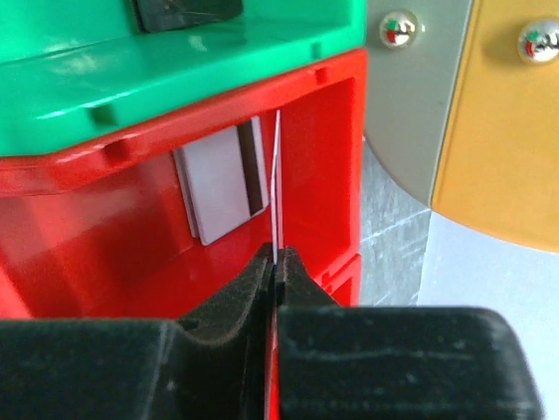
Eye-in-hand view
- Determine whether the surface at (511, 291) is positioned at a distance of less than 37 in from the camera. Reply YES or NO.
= YES
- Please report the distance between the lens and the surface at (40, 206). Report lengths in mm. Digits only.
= 171
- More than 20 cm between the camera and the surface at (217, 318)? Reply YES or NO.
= NO
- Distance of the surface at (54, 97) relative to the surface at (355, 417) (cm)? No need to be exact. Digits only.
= 11
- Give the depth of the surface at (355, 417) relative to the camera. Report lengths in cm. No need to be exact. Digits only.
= 3
